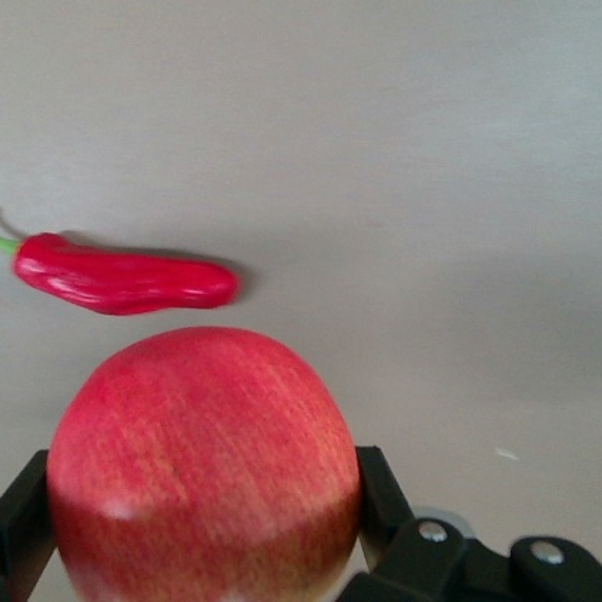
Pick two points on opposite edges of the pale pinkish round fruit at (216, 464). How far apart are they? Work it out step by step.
True size ≈ 7.1 cm
Opposite edges: (47, 464), (355, 464)
Size in the image = 355 - 47 = 308 px
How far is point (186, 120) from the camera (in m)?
0.33
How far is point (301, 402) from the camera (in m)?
0.12
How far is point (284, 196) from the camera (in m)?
0.32
